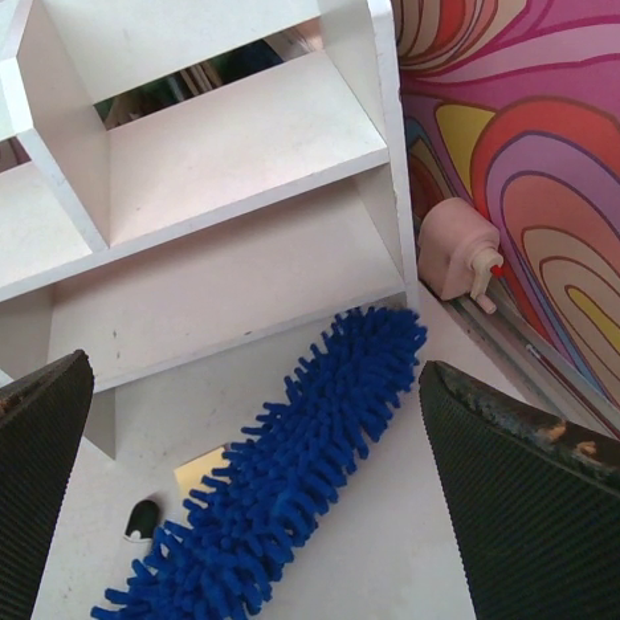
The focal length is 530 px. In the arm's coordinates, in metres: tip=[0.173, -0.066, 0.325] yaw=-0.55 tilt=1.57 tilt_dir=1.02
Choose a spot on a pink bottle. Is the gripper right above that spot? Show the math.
Pink bottle: pixel (461, 249)
Spot straight below the gripper: (383, 599)
Offset right in the picture ≈ 0.116 m
Offset up in the picture ≈ 0.274 m
Picture right, in the arm's axes = (cos(yaw), sin(yaw)) = (cos(-0.55), sin(-0.55)) = (0.853, -0.523)
Picture up, in the arm's axes = (-sin(yaw), cos(yaw)) = (0.523, 0.853)
Move = offset right · picture right + offset up · picture up = 0.116 · (0.853, -0.523) + 0.274 · (0.523, 0.853) = (0.242, 0.173) m
Goal = tip + move = (0.173, -0.066) + (0.242, 0.173) = (0.415, 0.107) m
Distance to move = √(0.242² + 0.173²) = 0.297 m
Lined up (within 0.02 m)? 0.297 ≥ 0.02, so no
